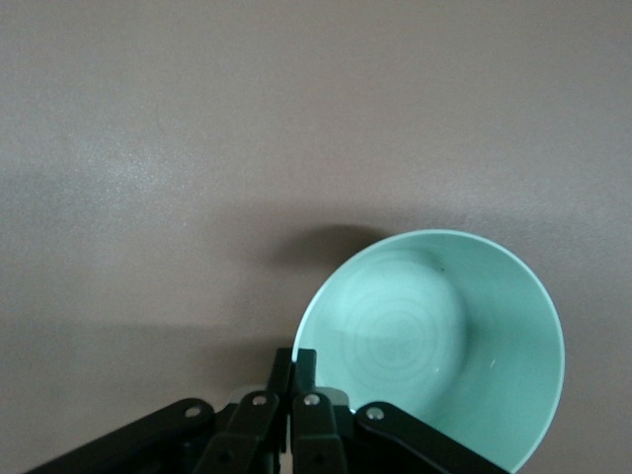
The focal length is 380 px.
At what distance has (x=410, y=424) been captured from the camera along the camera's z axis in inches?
4.16

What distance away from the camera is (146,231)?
17.9cm

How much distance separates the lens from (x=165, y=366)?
18.5 cm

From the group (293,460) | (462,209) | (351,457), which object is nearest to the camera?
(293,460)

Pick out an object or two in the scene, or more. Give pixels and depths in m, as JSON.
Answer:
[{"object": "bowl", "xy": [444, 335], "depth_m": 0.199}]

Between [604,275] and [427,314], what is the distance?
0.107 m

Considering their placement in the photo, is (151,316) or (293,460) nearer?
(293,460)

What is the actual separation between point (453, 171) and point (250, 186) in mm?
103

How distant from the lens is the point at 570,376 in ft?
0.706

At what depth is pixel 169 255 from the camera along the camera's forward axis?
18.1 centimetres

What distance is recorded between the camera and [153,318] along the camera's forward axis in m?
0.183

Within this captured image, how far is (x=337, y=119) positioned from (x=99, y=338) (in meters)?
0.155

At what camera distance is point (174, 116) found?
17.6 cm

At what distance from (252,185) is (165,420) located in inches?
4.32

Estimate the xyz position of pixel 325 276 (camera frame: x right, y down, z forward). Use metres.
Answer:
(0.003, 0.018, 0.192)

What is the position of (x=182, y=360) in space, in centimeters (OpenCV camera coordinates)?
(-6.7, 5.8, 18.6)

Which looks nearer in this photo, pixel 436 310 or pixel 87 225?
pixel 87 225

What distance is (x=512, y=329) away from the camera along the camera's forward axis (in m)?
0.176
